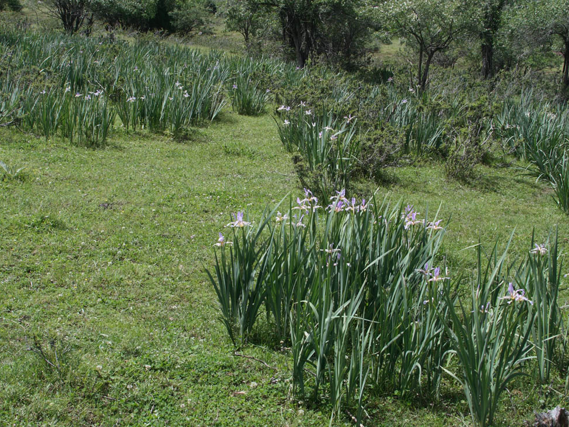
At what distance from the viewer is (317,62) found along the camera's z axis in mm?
14349

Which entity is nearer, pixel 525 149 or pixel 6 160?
pixel 6 160

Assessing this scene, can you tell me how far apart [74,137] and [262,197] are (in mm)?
3105

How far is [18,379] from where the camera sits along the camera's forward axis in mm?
2547

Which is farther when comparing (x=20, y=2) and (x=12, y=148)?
(x=20, y=2)

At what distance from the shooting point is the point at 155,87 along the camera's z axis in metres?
7.85

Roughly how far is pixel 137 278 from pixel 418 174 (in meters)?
4.87

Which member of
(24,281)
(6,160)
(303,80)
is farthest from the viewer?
(303,80)

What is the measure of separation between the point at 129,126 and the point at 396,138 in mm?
4188

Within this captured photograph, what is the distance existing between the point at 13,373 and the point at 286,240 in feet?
5.21

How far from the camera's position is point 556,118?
323 inches

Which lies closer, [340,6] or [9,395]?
[9,395]

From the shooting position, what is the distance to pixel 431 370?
99.9 inches

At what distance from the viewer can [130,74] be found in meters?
8.76

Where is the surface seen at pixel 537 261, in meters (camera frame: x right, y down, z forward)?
(1.36, 0.26, 2.72)

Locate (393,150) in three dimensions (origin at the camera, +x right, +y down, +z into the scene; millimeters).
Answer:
(1497, -861, 6905)

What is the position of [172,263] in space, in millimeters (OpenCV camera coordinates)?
(-904, 405, 4046)

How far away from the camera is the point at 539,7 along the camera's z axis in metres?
18.2

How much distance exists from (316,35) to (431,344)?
18.9 metres

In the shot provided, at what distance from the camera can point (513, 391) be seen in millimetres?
2769

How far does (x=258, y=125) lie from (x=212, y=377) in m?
7.31

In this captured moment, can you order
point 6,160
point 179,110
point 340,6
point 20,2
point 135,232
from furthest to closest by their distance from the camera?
point 20,2, point 340,6, point 179,110, point 6,160, point 135,232

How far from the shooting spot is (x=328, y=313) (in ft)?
7.71
